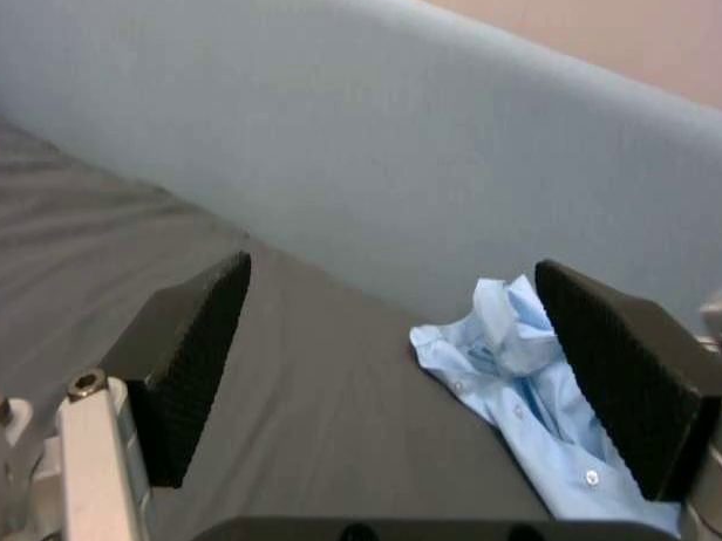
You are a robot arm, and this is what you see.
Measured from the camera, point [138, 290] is 44.3cm away.
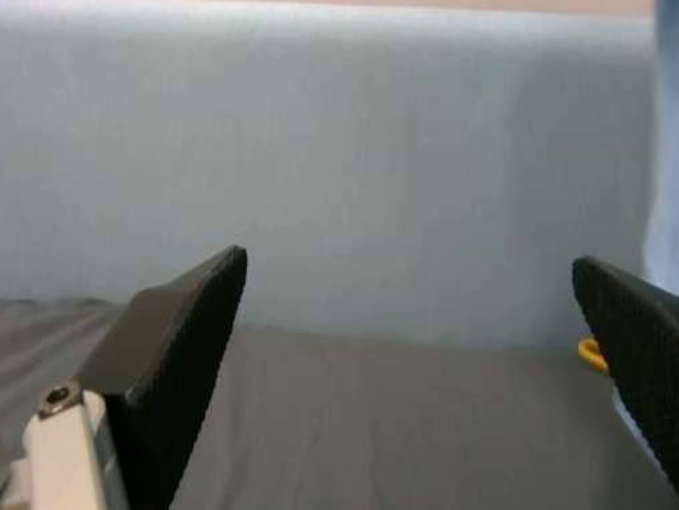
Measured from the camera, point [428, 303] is 68.8cm away.
